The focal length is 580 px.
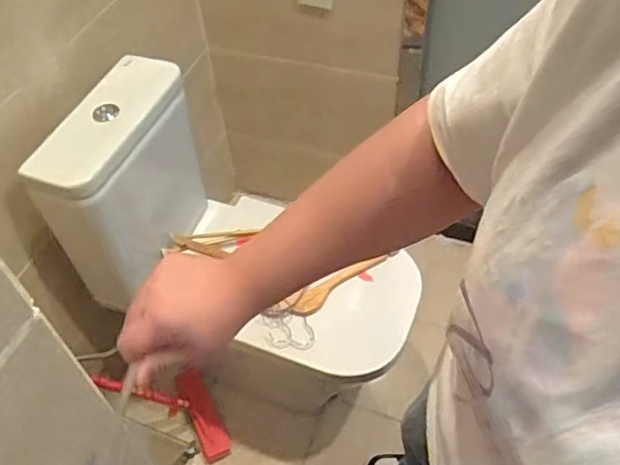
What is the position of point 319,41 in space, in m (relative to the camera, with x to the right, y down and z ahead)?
(0.024, -0.488, 1.493)

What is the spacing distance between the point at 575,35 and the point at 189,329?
1.126 ft

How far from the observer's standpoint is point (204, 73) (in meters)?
1.683

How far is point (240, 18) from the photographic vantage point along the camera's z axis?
152.7 cm

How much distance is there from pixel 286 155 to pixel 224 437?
3.435 feet

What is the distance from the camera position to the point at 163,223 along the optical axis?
58.16 inches

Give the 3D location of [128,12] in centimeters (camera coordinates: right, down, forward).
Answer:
(-41.8, -50.8, 131.3)

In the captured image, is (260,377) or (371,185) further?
(260,377)

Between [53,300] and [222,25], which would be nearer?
[53,300]

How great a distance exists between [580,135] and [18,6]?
3.436ft

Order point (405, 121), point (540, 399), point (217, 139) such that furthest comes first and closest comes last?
point (217, 139)
point (405, 121)
point (540, 399)

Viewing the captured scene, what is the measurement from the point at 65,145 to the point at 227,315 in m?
0.689

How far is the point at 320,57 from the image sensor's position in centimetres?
153.7

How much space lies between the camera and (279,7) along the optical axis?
4.856 ft

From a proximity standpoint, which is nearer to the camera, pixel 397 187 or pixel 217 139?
pixel 397 187

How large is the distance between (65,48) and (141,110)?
0.769ft

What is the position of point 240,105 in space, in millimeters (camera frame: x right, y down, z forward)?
(-225, -411, 1869)

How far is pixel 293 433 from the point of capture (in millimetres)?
1517

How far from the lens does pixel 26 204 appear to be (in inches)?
43.77

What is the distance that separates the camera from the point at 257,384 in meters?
1.543

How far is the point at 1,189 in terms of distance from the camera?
3.442 feet

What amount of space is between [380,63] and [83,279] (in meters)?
0.896

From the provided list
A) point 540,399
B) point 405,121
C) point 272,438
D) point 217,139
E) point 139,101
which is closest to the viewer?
point 540,399
